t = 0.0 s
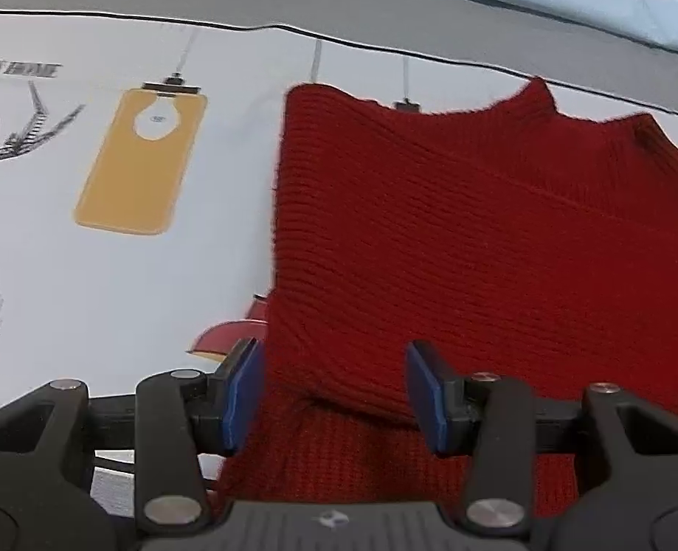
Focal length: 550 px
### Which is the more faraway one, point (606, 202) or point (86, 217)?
Point (606, 202)

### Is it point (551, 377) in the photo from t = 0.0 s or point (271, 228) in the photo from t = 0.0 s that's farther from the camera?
Point (271, 228) in the photo from t = 0.0 s

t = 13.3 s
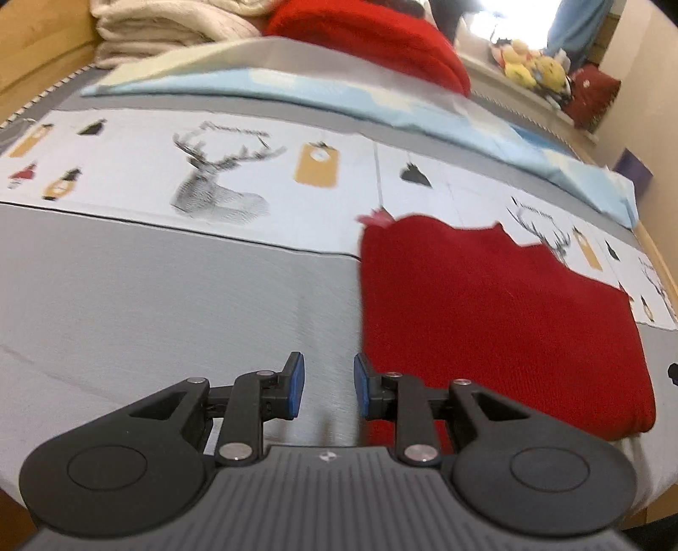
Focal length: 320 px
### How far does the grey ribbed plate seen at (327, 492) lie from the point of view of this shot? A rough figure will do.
5 cm

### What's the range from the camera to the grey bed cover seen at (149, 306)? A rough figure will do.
27 cm

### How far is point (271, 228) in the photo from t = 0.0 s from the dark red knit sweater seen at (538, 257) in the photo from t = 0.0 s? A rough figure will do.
15 cm

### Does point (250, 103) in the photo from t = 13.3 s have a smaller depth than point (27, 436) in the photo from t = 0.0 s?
No

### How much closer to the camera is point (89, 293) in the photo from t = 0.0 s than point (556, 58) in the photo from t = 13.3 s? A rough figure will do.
86 cm

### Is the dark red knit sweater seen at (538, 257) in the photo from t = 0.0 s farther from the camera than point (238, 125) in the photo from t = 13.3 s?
No

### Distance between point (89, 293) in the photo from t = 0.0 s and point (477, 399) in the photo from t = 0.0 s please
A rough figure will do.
23 cm

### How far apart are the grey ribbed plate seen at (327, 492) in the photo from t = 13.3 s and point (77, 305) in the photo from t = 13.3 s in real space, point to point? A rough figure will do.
32 cm

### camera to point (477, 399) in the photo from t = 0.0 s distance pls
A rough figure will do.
10 cm

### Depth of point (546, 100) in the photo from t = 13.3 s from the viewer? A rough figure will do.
106 cm

